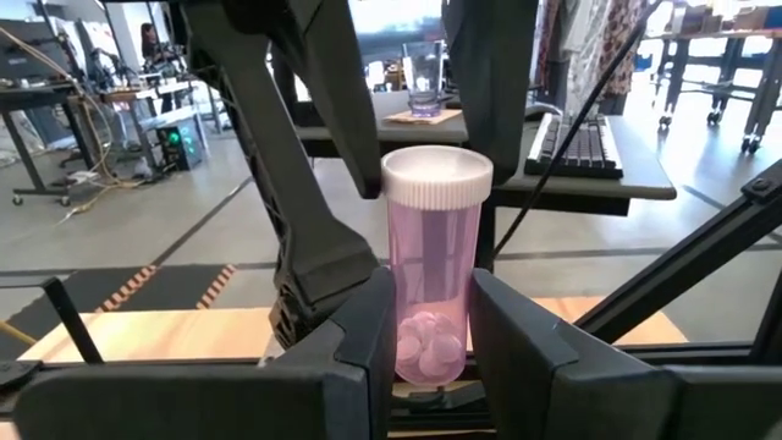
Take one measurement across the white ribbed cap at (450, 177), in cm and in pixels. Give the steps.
Physical size ≈ 2.4 cm
Edge pixels: (383, 177), (491, 177)
Size in the image = 491 - 383 = 108 px
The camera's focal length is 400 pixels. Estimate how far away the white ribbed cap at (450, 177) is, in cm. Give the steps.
Depth = focal length * physical size / size in the image = 400 * 2.4 / 108 = 8.9 cm
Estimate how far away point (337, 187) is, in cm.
347.7
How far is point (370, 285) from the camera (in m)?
0.093
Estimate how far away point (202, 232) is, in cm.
278.8
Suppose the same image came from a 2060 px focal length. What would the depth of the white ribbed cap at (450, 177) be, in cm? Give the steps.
Depth = focal length * physical size / size in the image = 2060 * 2.4 / 108 = 45.8 cm
